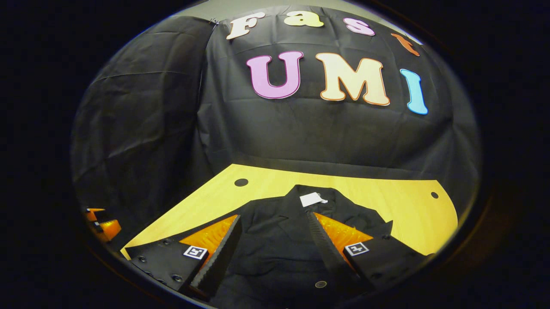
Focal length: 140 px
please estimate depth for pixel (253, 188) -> 0.491 m
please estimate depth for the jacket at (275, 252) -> 0.233 m
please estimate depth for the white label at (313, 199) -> 0.401 m
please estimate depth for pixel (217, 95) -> 0.688 m
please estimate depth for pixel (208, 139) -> 0.806 m
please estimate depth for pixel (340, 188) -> 0.460 m
